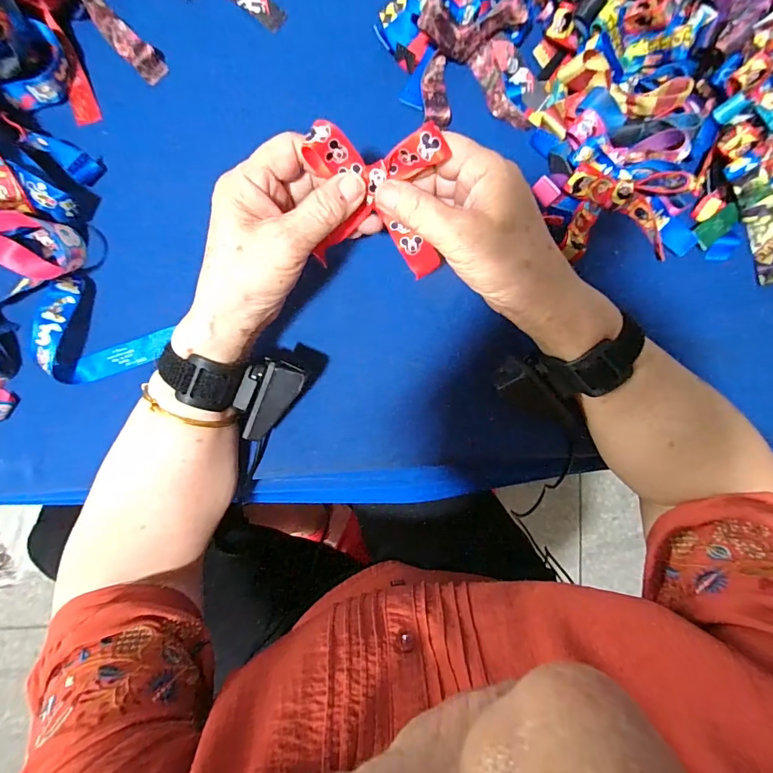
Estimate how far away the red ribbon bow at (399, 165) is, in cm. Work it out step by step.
Endpoints: (424, 123), (424, 277)
True span ≈ 10.0 cm
Span in pixels = 277 - 123 = 154 px
Focal length ≈ 420 px
Depth = focal length * true span / span in pixels = 420 * 10.0 / 154 = 27.3 cm
